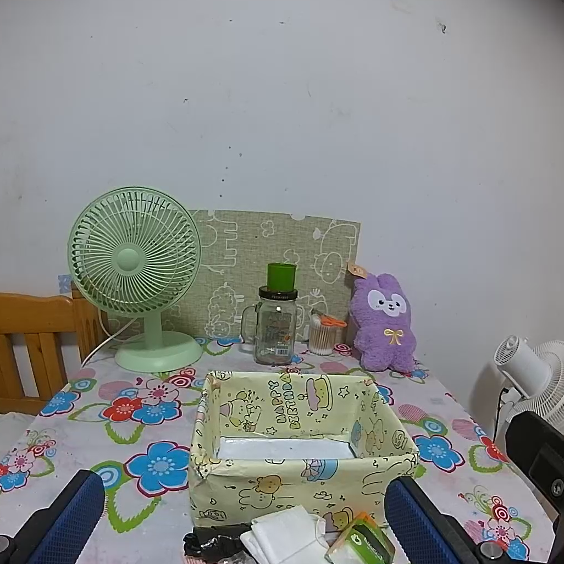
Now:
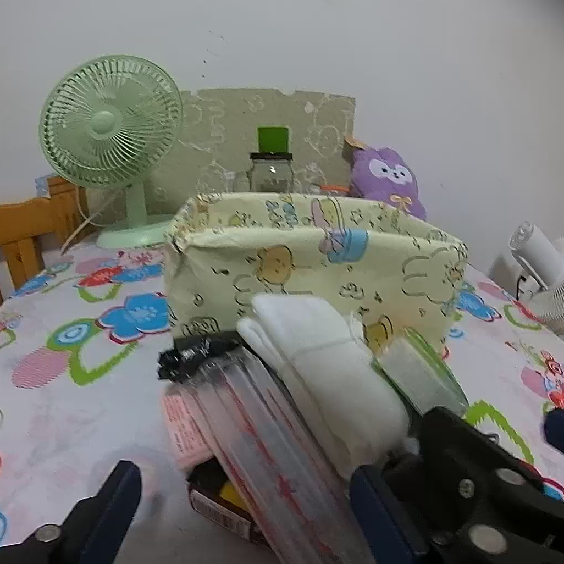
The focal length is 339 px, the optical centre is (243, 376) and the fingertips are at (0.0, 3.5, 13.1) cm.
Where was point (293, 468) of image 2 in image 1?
out of view
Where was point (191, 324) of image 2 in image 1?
[207, 512]
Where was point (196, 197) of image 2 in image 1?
[210, 361]
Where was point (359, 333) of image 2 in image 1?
[322, 531]
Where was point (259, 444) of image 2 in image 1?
out of view
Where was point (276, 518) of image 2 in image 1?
out of view
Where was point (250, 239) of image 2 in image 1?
[252, 471]
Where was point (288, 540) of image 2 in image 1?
out of view
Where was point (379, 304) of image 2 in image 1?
[343, 501]
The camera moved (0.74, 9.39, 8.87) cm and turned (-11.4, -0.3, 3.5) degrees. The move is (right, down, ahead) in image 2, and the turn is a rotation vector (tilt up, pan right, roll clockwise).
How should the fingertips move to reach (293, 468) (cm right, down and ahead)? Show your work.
Match in image 1: out of view, so can't triangulate
Estimated depth ≈ 12.1 cm
Right of the camera ≈ 1.9 cm
Down from the camera ≈ 3.4 cm
Offset = (right, down, depth) − fingertips = (1.9, 3.4, 12.1) − (0.0, 3.5, 13.1) = (1.9, -0.1, -1.0) cm
If I closed now, would that point be between the fingertips? yes
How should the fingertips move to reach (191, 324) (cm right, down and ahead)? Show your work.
Match in image 1: (207, 512)
Lens distortion: too large to triangulate
Estimated depth ≈ 20.6 cm
Right of the camera = (x − centre x) × depth ÷ focal length = (191 − 243) × 20.6 ÷ 339 = -3.2 cm
Down from the camera = (y − centre y) × depth ÷ focal length = (324 − 376) × 20.6 ÷ 339 = -3.2 cm
Offset = (right, down, depth) − fingertips = (-3.2, -3.2, 20.6) − (0.0, 3.5, 13.1) = (-3.2, -6.7, 7.5) cm
If I closed now, would that point be between the fingertips? no
